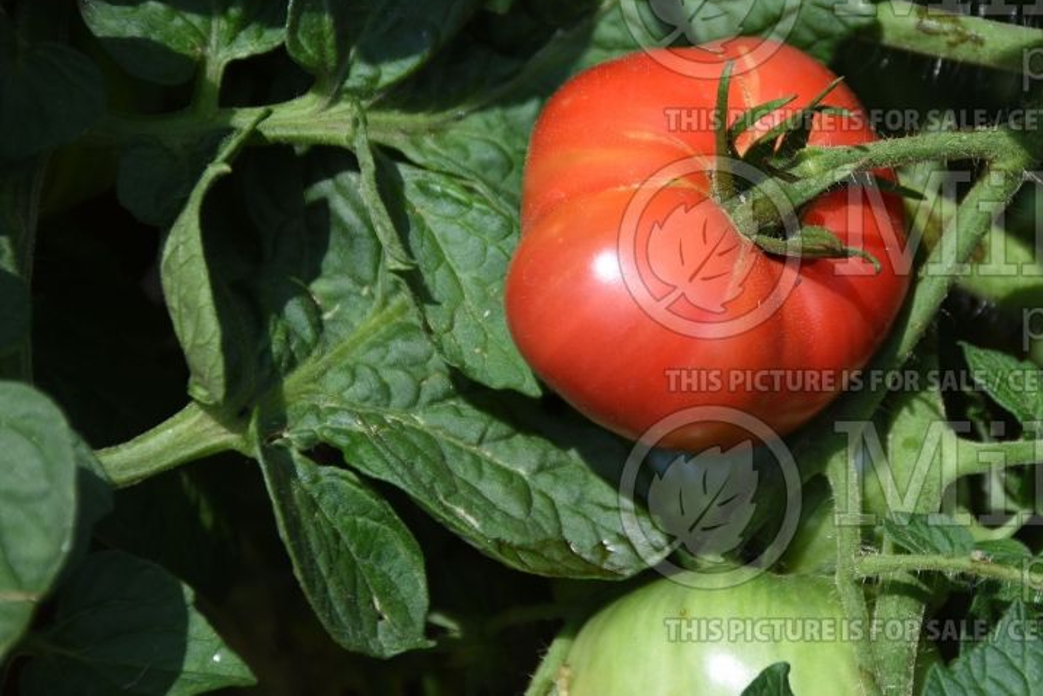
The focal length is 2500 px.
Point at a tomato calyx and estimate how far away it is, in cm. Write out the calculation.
Location: (814, 169)
Opposite edges: (712, 180), (1011, 146)
Span in the image = sqrt((1011 - 712)^2 + (180 - 146)^2) = 301 px
Actual span: about 5.5 cm
Depth = focal length * actual span / span in the image = 2500 * 5.5 / 301 = 45.7 cm
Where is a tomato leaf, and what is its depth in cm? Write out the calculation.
Location: (417, 394)
Opposite edges: (243, 193), (618, 577)
Span in the image = sqrt((618 - 243)^2 + (577 - 193)^2) = 537 px
Actual span: about 10.6 cm
Depth = focal length * actual span / span in the image = 2500 * 10.6 / 537 = 49.3 cm
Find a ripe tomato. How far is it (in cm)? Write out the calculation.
Location: (683, 257)
Opposite edges: (596, 69), (785, 432)
Span in the image = sqrt((785 - 596)^2 + (432 - 69)^2) = 409 px
Actual span: about 7.6 cm
Depth = focal length * actual span / span in the image = 2500 * 7.6 / 409 = 46.5 cm
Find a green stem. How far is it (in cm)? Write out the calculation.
Location: (269, 125)
Opposite edges: (92, 128), (458, 114)
Span in the image = sqrt((458 - 92)^2 + (128 - 114)^2) = 366 px
Actual span: about 7.3 cm
Depth = focal length * actual span / span in the image = 2500 * 7.3 / 366 = 49.9 cm
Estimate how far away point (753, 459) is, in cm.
49.0
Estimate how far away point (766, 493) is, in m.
0.492
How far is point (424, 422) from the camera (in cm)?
49.0
